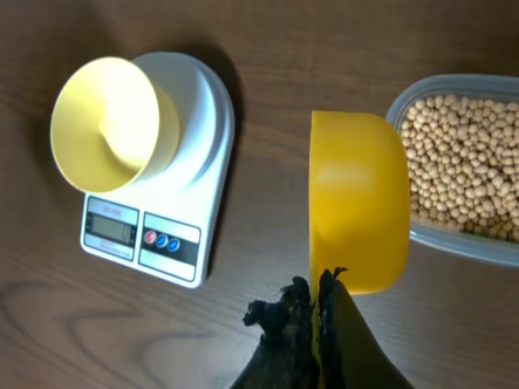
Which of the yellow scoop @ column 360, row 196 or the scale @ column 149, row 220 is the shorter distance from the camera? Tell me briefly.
That would be the yellow scoop.
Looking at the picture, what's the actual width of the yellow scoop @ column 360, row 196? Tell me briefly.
Around 30 millimetres, I'd say.
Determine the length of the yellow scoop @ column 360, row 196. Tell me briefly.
55 millimetres end to end.
